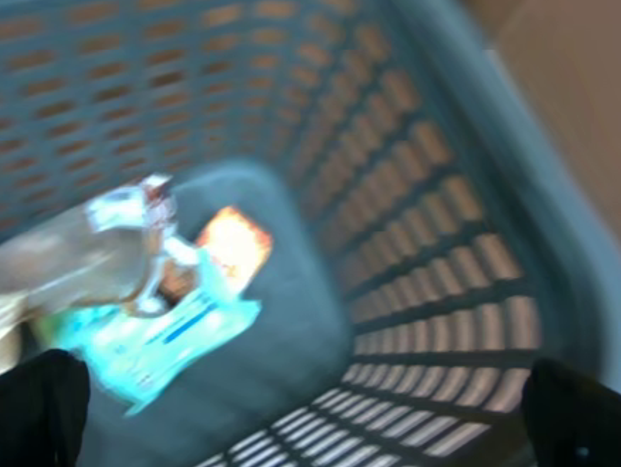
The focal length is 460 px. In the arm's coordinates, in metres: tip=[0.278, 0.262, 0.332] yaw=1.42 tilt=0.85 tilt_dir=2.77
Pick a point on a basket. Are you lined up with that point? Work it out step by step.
Basket: at (289, 80)
Where the gripper would land if lowered vertically: (209, 387)
Offset right in the picture ≈ 0.033 m
Offset up in the picture ≈ 0.213 m
Picture right, in the arm's axes = (cos(yaw), sin(yaw)) = (cos(1.42), sin(1.42)) = (0.150, 0.989)
Picture up, in the arm's axes = (-sin(yaw), cos(yaw)) = (-0.989, 0.150)
Move = offset right × picture right + offset up × picture up = 0.033 × (0.150, 0.989) + 0.213 × (-0.989, 0.150) = (-0.206, 0.065) m
Goal = tip + move = (0.278, 0.262) + (-0.206, 0.065) = (0.072, 0.327) m
Length of the move = √((-0.206)² + 0.065²) = 0.216 m
Lined up (within 0.02 m)? 0.216 ≥ 0.02, so no
